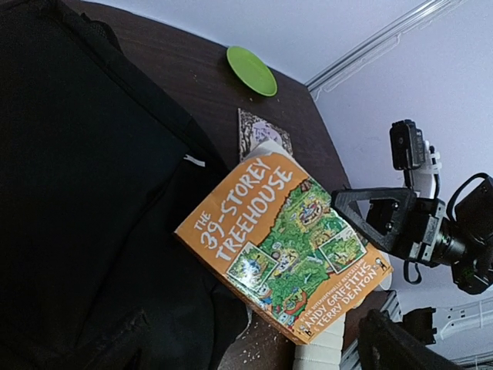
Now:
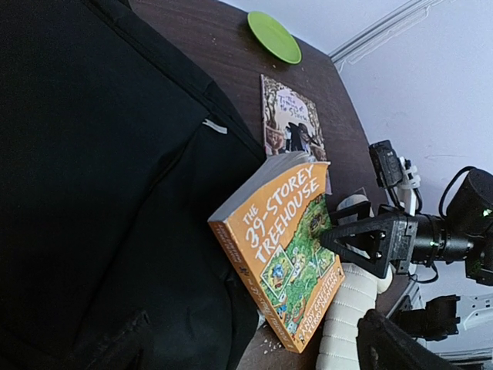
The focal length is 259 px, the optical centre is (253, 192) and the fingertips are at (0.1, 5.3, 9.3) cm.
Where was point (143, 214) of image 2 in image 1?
[134, 237]
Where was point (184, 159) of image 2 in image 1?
[168, 192]
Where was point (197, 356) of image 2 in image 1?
[183, 357]
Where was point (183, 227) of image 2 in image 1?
[168, 248]
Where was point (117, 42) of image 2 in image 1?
[109, 85]
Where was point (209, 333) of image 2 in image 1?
[193, 335]
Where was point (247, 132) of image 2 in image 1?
[222, 164]
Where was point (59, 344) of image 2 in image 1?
[64, 342]
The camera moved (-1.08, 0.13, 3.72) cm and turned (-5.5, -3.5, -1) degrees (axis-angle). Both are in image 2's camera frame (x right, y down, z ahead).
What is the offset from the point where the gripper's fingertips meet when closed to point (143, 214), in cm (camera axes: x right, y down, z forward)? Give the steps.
Match in image 1: (134, 237)
Lens distortion: too large to triangulate
Estimated depth ≈ 16.8 cm
Right of the camera ≈ -7.6 cm
Down from the camera ≈ 1.5 cm
From the fingertips = (right, down, depth) − fingertips = (-7.6, 1.5, 16.8) − (0.1, 5.3, 9.3) = (-7.7, -3.8, 7.5) cm
Is that point where the fingertips would close? no
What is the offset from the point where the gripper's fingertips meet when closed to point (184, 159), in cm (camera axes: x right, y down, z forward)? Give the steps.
Match in image 1: (168, 192)
Lens distortion: small
With the camera's turn undone = (168, 192) rotated by (5.5, 3.5, 1) degrees = (185, 166)
Shift in y = 166 − 159 = 7 px, too small to triangulate
Estimated depth ≈ 21.3 cm
Right of the camera ≈ -5.8 cm
Down from the camera ≈ -2.8 cm
From the fingertips = (right, down, depth) − fingertips = (-5.8, -2.8, 21.3) − (0.1, 5.3, 9.3) = (-5.9, -8.1, 12.0) cm
Is that point where the fingertips would close? no
